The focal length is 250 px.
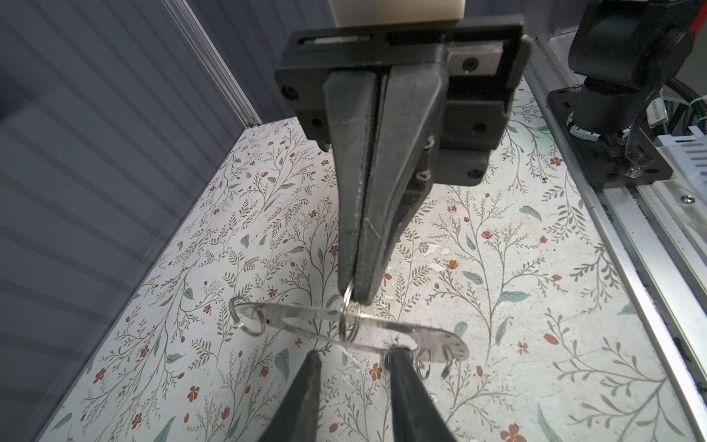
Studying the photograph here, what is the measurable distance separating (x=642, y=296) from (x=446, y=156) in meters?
0.26

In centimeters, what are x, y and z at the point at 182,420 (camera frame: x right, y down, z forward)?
(-20.4, 22.2, 29.5)

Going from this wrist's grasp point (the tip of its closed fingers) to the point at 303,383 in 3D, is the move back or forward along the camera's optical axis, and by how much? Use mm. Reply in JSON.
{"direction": "back", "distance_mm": 19}

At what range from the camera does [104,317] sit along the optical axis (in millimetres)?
450

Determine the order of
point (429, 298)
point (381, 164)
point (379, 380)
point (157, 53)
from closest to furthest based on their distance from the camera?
point (381, 164) < point (379, 380) < point (429, 298) < point (157, 53)

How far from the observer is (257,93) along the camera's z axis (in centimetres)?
73.7

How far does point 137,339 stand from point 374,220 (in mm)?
500

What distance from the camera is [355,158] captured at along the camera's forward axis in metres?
0.09

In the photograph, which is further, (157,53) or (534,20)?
(157,53)

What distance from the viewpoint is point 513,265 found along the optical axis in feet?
0.91

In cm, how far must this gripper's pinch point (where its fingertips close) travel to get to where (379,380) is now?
19.1

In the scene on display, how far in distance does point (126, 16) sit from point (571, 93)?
837mm

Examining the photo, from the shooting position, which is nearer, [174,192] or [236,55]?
[174,192]

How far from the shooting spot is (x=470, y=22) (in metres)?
0.09

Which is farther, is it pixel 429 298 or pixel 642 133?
pixel 642 133

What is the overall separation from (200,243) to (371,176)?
506mm

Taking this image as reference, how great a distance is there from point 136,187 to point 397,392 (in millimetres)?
640

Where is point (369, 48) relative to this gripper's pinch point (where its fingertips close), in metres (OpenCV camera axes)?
(0.007, -0.114, 0.003)

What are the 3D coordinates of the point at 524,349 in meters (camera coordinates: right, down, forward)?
(0.159, 0.112, 0.231)

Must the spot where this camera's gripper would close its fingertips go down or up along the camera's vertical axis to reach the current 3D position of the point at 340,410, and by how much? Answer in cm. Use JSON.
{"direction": "down", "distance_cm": 12.7}

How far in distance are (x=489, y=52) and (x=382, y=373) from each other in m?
0.26

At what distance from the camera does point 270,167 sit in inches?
22.40

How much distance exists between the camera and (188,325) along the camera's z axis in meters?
0.38

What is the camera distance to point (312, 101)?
113 mm

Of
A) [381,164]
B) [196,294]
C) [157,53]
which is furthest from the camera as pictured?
[157,53]

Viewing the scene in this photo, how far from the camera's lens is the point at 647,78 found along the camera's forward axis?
0.821ft

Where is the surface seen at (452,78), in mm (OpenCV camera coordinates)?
(42, -57, 106)
